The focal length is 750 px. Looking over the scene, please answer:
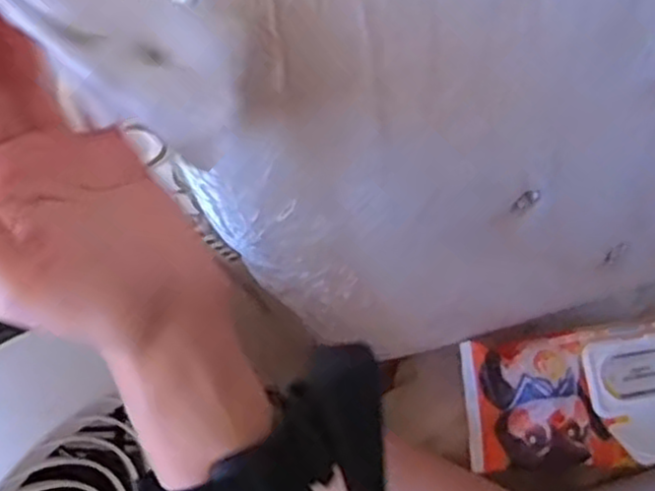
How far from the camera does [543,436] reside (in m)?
0.59

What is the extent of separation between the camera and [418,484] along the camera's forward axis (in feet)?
1.75

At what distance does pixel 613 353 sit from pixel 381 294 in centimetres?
23.4

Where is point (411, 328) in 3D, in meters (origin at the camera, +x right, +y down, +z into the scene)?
(0.067, 0.066, 0.590)

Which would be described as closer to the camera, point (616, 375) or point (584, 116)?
point (584, 116)

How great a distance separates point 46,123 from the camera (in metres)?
0.29

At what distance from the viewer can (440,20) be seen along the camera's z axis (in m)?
0.37

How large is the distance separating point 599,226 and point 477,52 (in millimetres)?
271

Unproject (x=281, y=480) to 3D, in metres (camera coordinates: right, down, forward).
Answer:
(-0.018, 0.092, 0.289)

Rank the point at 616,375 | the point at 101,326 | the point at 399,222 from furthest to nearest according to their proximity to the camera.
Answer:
the point at 616,375, the point at 399,222, the point at 101,326

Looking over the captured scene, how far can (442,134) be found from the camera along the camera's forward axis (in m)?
0.42

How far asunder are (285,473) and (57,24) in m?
0.18

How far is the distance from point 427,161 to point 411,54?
7.5cm

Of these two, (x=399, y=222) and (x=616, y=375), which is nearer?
(x=399, y=222)

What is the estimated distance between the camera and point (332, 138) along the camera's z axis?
1.321ft

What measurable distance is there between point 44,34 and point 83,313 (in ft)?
0.31

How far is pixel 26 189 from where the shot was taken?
265 millimetres

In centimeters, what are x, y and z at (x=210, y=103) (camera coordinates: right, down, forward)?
(-4.6, -5.6, 30.1)

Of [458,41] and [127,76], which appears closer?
[127,76]

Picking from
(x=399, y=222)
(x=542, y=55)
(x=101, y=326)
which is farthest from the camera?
(x=399, y=222)

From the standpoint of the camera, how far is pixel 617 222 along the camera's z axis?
60.2 centimetres

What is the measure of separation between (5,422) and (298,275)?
8.40 inches

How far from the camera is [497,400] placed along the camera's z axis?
619 millimetres
